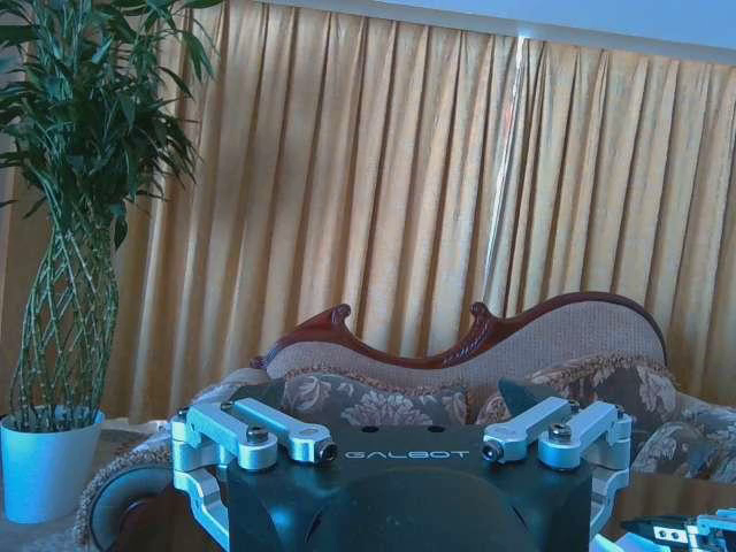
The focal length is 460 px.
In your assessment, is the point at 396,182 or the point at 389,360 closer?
the point at 389,360

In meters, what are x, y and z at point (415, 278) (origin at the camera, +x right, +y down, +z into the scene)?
(0.243, -0.017, 2.390)

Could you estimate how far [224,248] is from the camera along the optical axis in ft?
7.804

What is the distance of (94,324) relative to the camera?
172.0 centimetres

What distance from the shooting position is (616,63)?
2407 millimetres

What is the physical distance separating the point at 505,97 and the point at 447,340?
1315mm

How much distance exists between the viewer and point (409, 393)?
1655mm

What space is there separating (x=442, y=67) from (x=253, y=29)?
3.290 feet

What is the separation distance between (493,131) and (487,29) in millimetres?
521

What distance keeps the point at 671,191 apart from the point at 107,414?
321.3cm

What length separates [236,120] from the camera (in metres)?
2.354

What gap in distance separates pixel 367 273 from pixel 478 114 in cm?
101.7

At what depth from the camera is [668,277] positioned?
2.431 metres

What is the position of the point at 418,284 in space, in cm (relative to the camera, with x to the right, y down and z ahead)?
(25.5, 1.4, 239.0)

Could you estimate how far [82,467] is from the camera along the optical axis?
68.36 inches

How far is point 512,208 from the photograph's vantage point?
239.2 cm

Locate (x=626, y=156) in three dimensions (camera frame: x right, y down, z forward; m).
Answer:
(1.382, -0.674, 2.422)

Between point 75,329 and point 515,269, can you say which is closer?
point 75,329

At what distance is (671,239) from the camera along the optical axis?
2.427 metres

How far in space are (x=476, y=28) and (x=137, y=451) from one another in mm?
2400

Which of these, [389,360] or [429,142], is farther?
[429,142]
